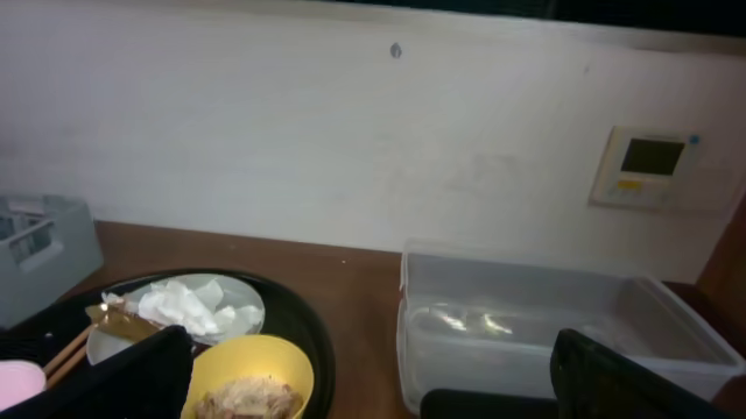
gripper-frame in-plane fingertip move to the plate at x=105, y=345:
left: 29.4 centimeters, then down: 23.7 centimeters
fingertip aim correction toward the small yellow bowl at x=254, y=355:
left: 11.9 centimeters, then down: 22.5 centimeters
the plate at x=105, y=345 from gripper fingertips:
44.8 centimeters
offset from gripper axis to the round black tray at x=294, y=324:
left: 9.8 centimeters, then down: 26.1 centimeters
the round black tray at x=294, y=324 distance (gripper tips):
41.3 centimeters
